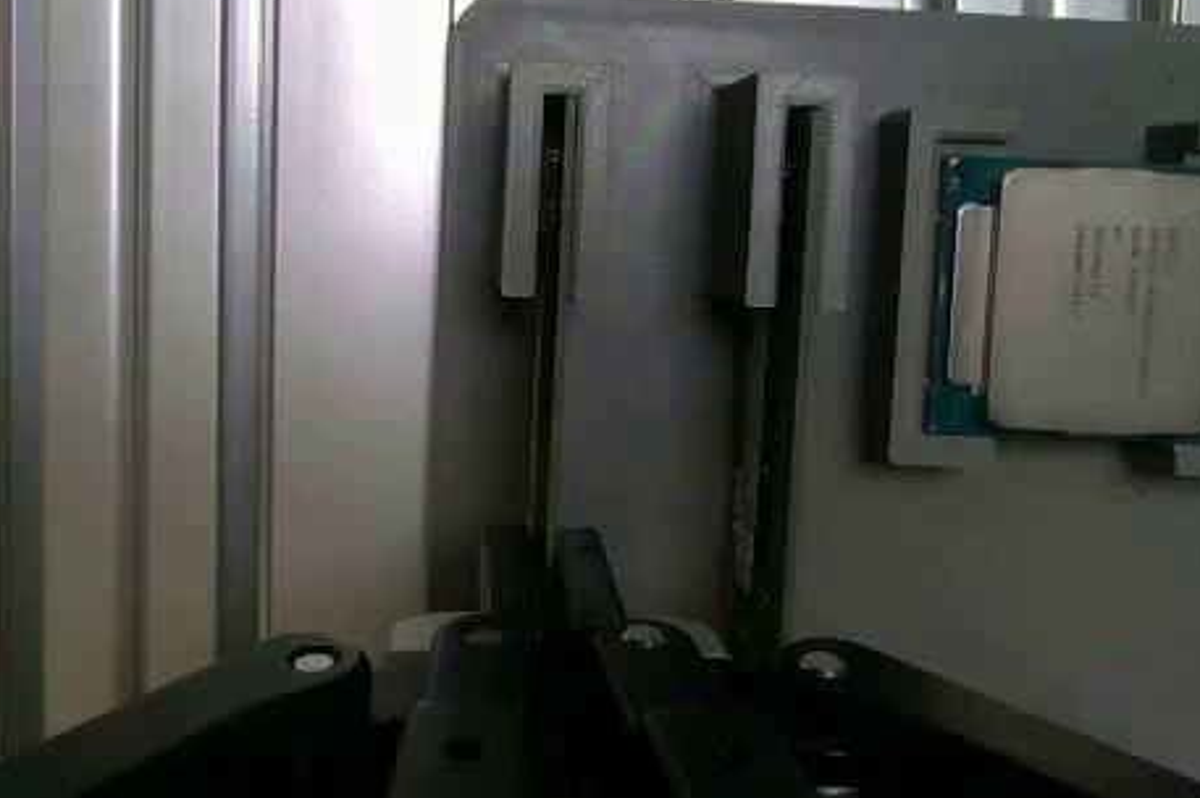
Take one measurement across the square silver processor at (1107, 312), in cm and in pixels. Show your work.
True size ≈ 4.2 cm
Endpoints: (1101, 435), (1116, 168)
Size in pixels = √((1116 − 1101)² + (435 − 168)²) = 267 px
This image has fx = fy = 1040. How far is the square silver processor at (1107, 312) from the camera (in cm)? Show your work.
Depth = focal length × true size / size in pixels = 1040 × 4.2 / 267 = 16.4 cm
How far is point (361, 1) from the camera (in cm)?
18.0
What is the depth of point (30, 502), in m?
0.183
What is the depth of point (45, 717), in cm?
18.2
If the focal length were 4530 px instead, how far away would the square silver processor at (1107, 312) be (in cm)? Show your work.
Depth = focal length × true size / size in pixels = 4530 × 4.2 / 267 = 71.3 cm
